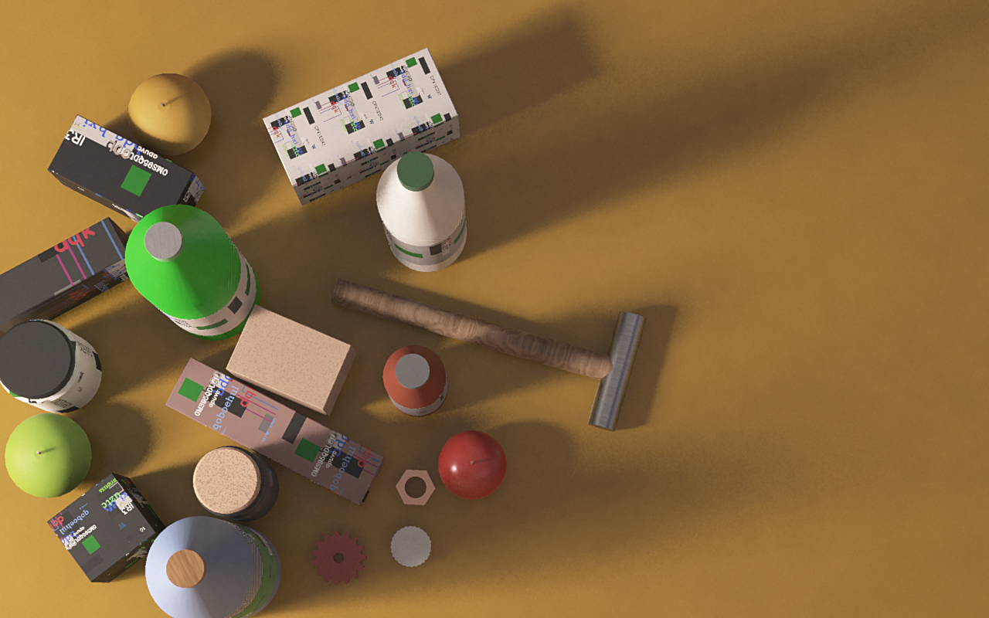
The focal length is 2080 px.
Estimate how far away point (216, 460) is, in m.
1.808
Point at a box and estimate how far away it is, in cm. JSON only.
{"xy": [363, 126], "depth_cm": 190.4}
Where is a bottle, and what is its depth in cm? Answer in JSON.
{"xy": [192, 272], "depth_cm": 171.3}
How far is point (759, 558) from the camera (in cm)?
194.6
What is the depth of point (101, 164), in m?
1.918
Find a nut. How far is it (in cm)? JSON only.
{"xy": [405, 480], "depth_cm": 193.9}
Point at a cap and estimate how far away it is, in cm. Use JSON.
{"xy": [411, 546], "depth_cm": 193.2}
